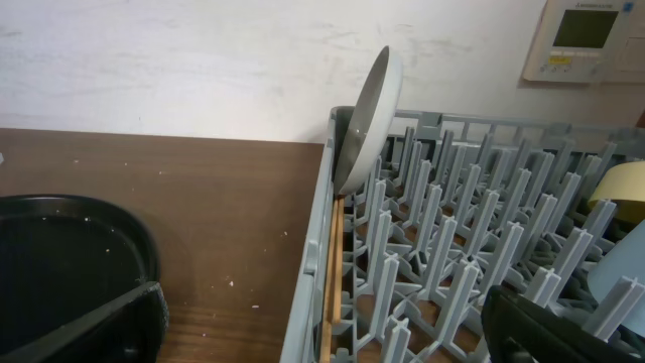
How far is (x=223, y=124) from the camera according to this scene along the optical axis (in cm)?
62.5

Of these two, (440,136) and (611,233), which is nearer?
(611,233)

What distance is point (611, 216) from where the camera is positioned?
1.060 feet

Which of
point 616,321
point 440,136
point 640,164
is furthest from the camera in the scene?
point 440,136

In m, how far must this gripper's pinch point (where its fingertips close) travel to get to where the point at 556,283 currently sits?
0.204

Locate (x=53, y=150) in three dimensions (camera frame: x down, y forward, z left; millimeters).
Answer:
(-51, 560, 460)

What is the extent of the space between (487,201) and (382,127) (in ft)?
0.401

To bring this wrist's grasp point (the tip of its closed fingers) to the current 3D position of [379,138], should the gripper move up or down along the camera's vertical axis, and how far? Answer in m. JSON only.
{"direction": "up", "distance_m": 0.074}

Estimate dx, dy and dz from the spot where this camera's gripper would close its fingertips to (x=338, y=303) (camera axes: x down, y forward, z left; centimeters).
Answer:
(6.2, 16.4, -1.5)

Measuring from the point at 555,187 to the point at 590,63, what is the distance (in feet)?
0.738

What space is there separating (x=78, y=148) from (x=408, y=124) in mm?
572

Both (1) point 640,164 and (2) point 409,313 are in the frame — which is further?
(1) point 640,164

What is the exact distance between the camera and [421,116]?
1.617ft

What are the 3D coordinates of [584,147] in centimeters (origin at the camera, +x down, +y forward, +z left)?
(-4.9, 48.3, -39.5)

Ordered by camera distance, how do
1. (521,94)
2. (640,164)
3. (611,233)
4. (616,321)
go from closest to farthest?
(616,321), (640,164), (611,233), (521,94)

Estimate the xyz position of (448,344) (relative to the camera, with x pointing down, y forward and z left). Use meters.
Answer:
(0.126, 0.250, -0.100)

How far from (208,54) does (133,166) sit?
0.227 meters

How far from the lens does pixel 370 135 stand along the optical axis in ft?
1.011

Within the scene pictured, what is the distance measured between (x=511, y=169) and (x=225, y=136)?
0.499 meters

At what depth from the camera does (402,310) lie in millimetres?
278

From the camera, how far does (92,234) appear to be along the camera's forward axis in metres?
0.369

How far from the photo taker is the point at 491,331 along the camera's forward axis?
91 mm

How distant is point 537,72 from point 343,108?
334 millimetres

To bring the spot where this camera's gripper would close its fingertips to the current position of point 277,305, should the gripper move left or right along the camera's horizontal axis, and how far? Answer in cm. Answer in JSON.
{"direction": "left", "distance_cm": 3.9}

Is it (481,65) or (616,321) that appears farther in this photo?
(481,65)

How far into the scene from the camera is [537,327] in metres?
0.072

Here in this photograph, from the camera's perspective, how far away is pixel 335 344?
0.252 metres
